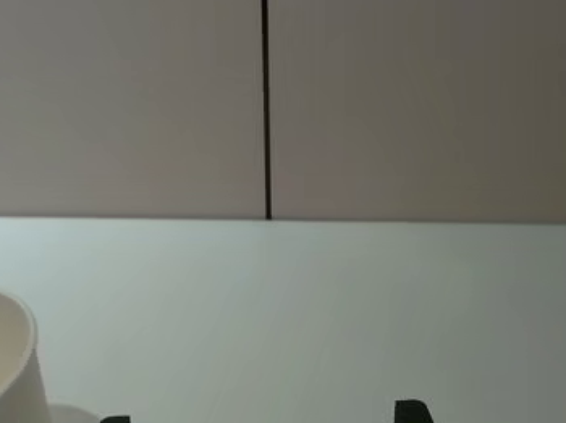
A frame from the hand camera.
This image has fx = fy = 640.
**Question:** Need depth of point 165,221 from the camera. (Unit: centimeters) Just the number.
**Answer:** 51.3

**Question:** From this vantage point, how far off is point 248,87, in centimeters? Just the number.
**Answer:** 44.2

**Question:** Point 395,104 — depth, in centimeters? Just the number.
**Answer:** 44.5

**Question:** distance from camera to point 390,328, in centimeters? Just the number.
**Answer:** 42.5

